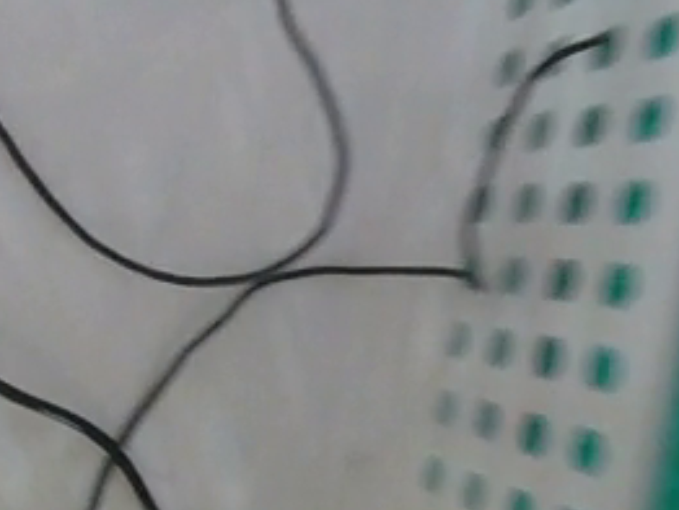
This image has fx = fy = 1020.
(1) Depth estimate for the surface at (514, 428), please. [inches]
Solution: 7.7
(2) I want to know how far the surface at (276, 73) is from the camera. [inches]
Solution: 8.6
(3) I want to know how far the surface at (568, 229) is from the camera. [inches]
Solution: 7.5
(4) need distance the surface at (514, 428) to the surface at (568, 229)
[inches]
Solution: 1.6
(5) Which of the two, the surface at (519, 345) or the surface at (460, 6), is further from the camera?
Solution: surface at (460, 6)
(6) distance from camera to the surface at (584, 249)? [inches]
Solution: 7.3
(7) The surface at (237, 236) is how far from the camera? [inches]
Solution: 8.5
